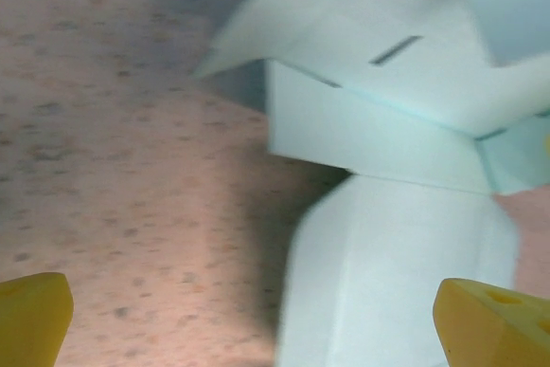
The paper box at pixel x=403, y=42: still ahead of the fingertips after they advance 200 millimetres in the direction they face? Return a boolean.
false
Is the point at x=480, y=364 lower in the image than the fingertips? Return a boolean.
true
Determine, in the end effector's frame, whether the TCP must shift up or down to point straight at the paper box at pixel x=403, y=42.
up
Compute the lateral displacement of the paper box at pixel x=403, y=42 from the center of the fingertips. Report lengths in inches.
right 2 inches
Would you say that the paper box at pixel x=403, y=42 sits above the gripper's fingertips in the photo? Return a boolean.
true
